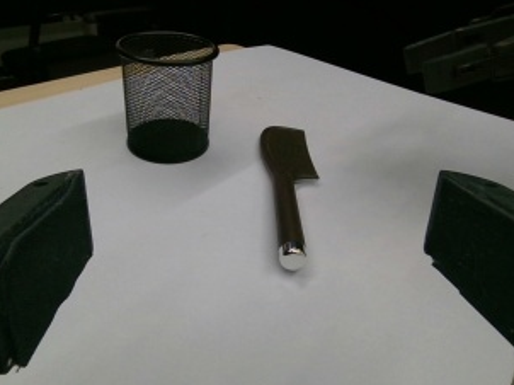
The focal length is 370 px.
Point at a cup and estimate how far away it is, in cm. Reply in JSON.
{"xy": [164, 87], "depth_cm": 30.9}
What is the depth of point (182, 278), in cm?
24.6
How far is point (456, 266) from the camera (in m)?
0.085
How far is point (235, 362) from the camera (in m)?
0.203
